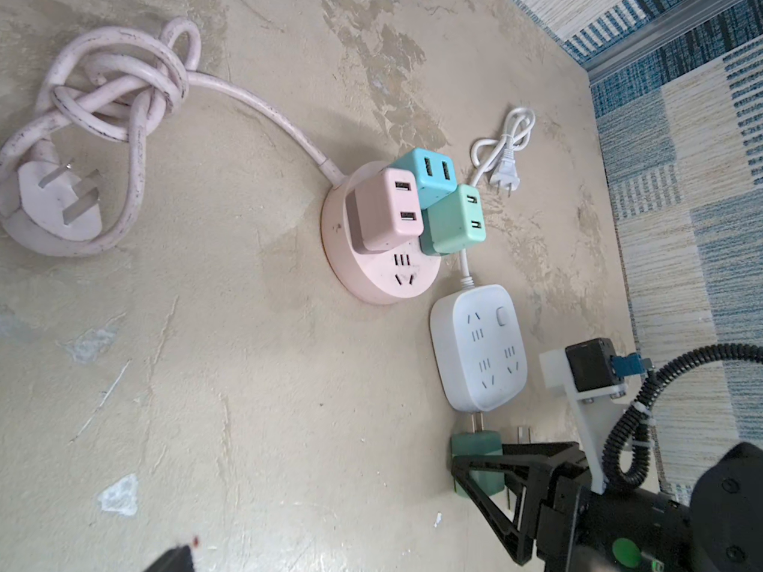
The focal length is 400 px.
Do the gripper's fingertips sit more than 30 inches away from the plug at [475, 449], measured in a straight line?
Options: No | Yes
Answer: No
Which way, up or down in the image, would the plug at [475, 449] have to slide to end up at the strip at [477, 352]?
Options: down | up
Answer: up
quick one: gripper goes right, does it move toward the strip at [477, 352]?
Options: No | Yes
Answer: Yes
